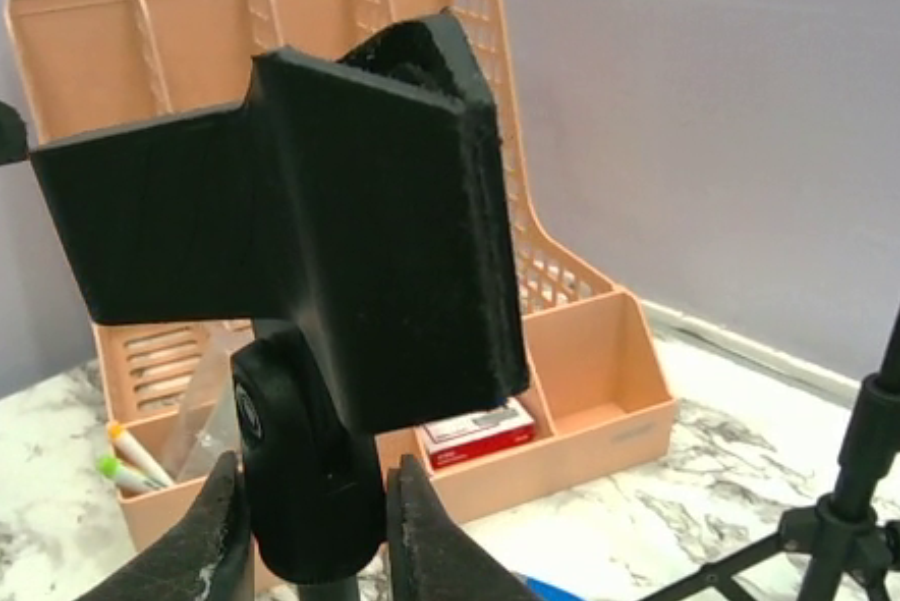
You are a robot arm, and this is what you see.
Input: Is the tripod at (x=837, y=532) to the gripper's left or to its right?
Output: From what I can see, right.
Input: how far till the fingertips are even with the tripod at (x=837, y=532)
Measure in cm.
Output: Roughly 8 centimeters ahead of the tips.
